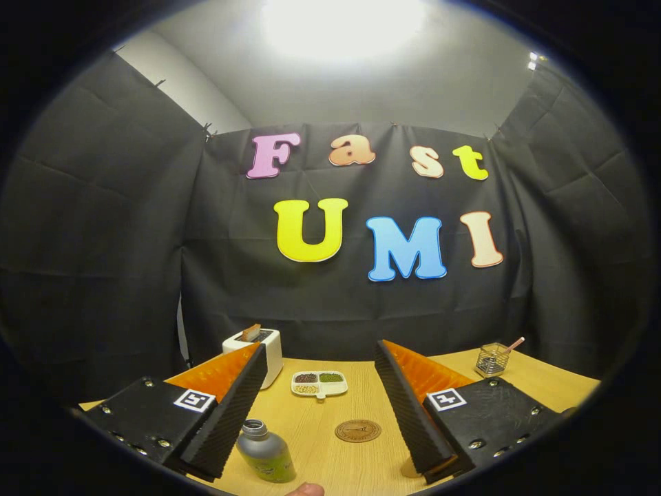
> Looking at this photo, what's the depth of the white divided dish @ (320, 383) in cm? Roughly is fine.
about 52 centimeters
> So how far away from us is the white toaster @ (274, 355) in this picture in cm? Roughly is fine.
about 57 centimeters
> So how far is the white toaster @ (274, 355) from the white divided dish @ (320, 383) in cm? Roughly is fine.
about 16 centimeters
> am i right that the spot at pixel (284, 414) is further from camera than the spot at pixel (415, 264)
no
> How far would I have to move to get from the spot at pixel (507, 186) to the spot at pixel (332, 306) in a straight line in cm? Roughly is fine.
about 126 centimeters
> Can you tell me whether the spot at pixel (188, 386) or the spot at pixel (507, 186) is closer to the camera?
the spot at pixel (188, 386)
